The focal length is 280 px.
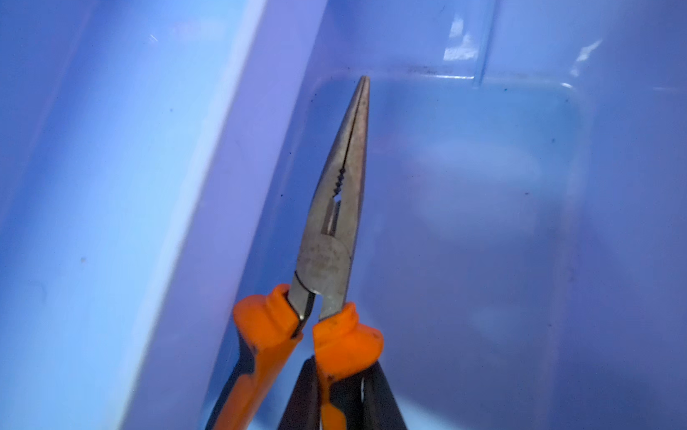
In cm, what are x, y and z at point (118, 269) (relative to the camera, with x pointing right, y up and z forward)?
(-5.8, -1.3, 7.2)

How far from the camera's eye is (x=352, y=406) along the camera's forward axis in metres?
0.08

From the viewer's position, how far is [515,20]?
10.0cm

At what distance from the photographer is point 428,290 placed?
124 millimetres

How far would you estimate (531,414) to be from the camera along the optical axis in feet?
0.34

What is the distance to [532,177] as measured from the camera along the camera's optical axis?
0.12m

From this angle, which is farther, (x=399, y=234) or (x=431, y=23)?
(x=399, y=234)

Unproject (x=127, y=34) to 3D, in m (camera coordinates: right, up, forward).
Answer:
(-0.074, 0.058, 0.096)

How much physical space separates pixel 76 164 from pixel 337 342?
0.320 feet

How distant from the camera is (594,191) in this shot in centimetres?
11.1

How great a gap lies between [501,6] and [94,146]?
5.54 inches

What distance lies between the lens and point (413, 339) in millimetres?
122

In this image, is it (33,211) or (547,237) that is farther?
(547,237)

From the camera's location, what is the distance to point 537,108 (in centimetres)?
12.4

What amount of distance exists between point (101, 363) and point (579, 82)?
187 mm

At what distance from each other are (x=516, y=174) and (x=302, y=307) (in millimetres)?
105

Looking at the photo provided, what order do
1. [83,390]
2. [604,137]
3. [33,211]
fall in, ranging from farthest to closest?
[604,137], [33,211], [83,390]

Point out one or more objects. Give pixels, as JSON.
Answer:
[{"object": "needle-nose pliers", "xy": [337, 199]}]
